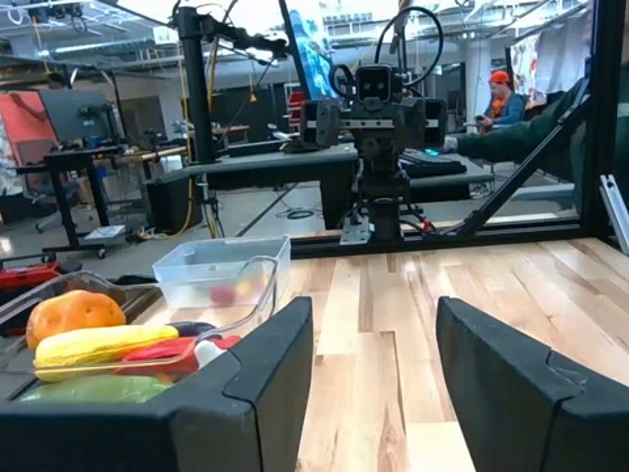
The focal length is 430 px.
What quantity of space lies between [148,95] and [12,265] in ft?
9.234

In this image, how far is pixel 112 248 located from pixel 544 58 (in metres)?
4.722

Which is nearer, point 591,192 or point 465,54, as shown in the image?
point 591,192

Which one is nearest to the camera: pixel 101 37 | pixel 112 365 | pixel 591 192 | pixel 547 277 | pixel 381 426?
pixel 381 426

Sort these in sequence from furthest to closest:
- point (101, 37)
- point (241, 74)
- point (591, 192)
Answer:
point (101, 37) > point (241, 74) > point (591, 192)

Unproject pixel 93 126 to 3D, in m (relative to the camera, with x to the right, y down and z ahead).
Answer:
(-2.009, -0.997, 3.976)

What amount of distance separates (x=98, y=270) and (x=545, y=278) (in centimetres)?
368.6

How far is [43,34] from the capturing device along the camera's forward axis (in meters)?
4.879

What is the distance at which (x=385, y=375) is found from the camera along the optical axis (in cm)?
41.5

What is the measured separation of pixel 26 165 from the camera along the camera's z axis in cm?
398.0

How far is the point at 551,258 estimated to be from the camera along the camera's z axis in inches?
25.28

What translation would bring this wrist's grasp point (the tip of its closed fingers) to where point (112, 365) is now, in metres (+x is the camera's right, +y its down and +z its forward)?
(-0.200, 0.097, 0.285)

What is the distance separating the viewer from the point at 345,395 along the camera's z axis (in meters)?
0.394

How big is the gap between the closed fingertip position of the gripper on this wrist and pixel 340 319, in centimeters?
44.2

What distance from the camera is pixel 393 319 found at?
0.523m

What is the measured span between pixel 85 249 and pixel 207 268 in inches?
160.59

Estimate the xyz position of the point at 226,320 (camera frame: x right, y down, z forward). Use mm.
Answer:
(-118, 114, 579)

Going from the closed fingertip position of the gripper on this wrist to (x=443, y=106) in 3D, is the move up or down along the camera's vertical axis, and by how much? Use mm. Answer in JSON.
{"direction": "up", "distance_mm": 183}

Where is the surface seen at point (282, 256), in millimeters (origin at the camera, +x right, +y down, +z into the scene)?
(-47, 30, 636)

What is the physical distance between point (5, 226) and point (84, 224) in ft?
3.623

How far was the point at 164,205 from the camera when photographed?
4401 millimetres

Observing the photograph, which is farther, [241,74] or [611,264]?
[241,74]

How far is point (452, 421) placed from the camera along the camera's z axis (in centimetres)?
34.2

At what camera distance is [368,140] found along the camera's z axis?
0.570m

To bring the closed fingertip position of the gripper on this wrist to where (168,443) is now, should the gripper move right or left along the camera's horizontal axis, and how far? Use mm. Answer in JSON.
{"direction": "left", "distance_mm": 29}

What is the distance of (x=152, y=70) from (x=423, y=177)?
4.714m

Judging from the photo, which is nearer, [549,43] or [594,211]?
[594,211]
